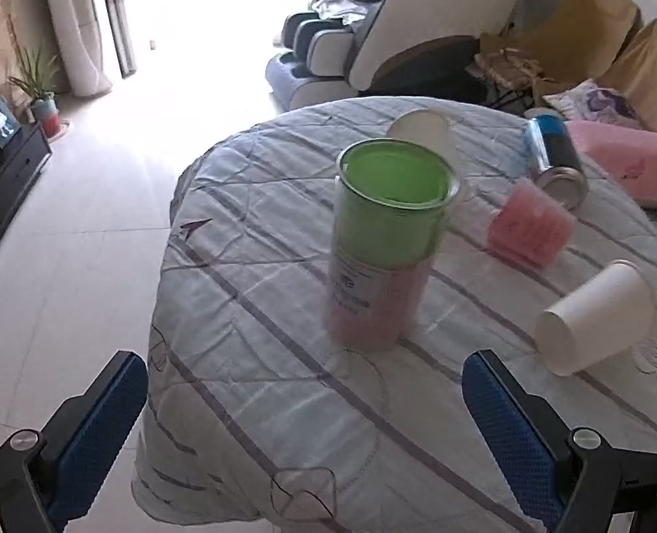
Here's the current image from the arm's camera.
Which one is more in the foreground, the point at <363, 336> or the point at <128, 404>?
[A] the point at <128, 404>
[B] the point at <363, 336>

[A]

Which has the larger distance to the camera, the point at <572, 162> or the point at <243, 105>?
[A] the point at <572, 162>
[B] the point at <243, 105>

[B]

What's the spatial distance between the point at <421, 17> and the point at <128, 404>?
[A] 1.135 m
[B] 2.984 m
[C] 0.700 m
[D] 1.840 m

[D]

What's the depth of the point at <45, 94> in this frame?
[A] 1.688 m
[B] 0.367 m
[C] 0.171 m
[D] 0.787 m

[A]

